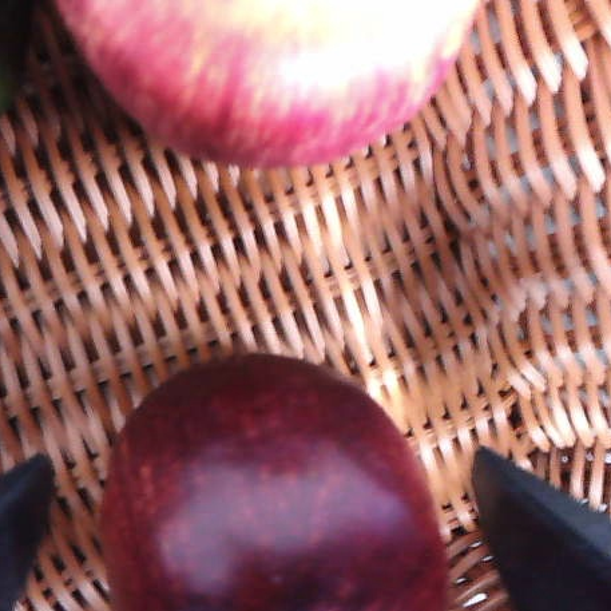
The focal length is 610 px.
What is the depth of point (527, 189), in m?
0.129
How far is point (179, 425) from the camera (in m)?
0.102
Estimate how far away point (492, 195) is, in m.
0.135
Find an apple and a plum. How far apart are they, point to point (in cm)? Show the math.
Apple: pixel (268, 68), depth ≈ 8.1 cm
Plum: pixel (274, 508), depth ≈ 9.0 cm
Gap across the image ≈ 6.1 cm
Depth gap = 9.0 − 8.1 = 0.9 cm
Total distance = √(gap across the image² + depth gap²) = √(6.1² + 0.9²) = 6.2 cm
